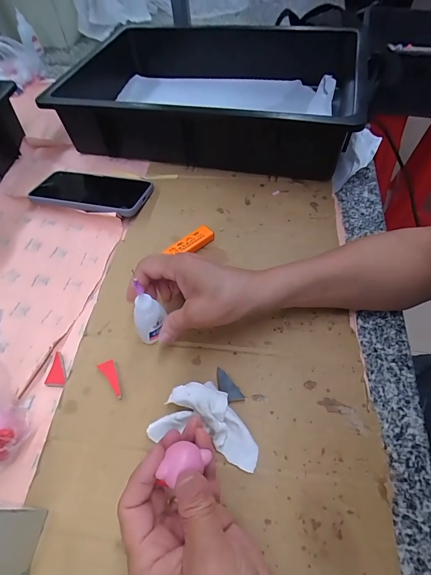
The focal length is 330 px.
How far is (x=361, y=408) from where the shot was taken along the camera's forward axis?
11.63 inches

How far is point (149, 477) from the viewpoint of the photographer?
21.2cm

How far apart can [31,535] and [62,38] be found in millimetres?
1007

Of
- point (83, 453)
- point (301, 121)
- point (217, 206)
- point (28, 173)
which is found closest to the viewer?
point (83, 453)

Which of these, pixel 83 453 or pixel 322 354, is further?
pixel 322 354

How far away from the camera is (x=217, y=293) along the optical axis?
0.28 m

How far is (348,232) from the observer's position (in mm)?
422

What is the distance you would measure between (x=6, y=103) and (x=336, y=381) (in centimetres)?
62.1

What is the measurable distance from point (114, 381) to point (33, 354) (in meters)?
0.10

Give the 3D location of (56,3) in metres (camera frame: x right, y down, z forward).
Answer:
(-0.367, -0.655, 0.750)

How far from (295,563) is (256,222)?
346 mm

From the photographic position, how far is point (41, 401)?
0.32 m

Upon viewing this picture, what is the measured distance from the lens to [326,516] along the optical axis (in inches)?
9.90

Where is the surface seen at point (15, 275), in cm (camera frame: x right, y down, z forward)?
(-25.1, -1.5, 40.7)

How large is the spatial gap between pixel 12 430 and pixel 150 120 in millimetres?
398

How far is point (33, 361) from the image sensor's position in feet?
1.10

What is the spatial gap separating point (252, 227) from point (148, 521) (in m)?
0.33

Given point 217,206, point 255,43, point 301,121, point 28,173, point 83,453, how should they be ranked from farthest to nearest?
point 255,43
point 28,173
point 217,206
point 301,121
point 83,453

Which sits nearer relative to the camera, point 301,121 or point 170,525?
point 170,525

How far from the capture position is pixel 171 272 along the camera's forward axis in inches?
11.75

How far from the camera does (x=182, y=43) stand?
629 millimetres

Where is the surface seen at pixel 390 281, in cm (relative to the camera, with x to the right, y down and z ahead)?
(17.3, -0.6, 32.3)

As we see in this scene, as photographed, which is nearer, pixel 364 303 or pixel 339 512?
pixel 339 512
